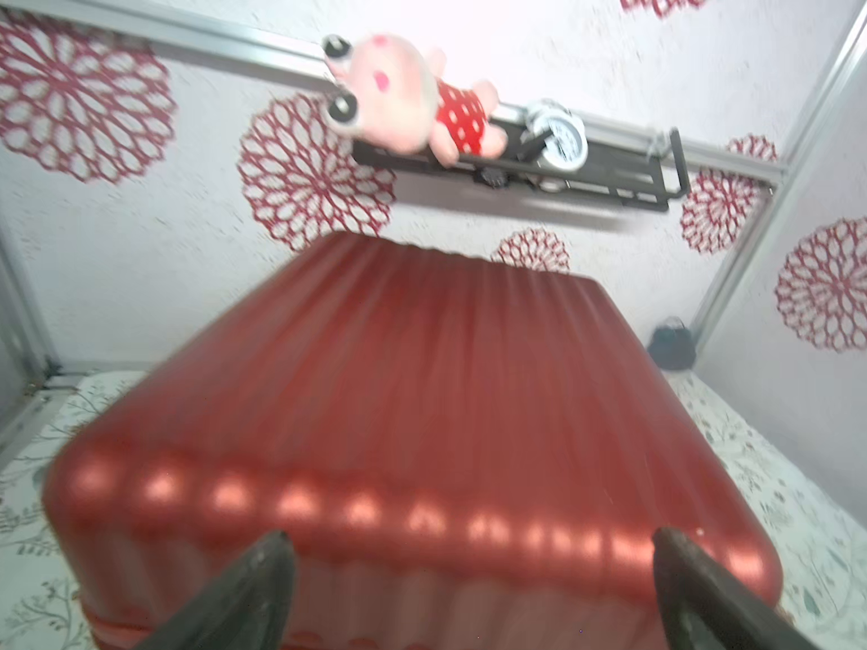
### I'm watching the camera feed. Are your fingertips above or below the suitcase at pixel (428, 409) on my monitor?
below

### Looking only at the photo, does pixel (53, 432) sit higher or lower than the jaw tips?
higher

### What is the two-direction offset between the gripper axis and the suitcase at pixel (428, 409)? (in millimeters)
35 mm to the left and 58 mm down

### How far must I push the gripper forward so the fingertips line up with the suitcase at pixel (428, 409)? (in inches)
5.1 in

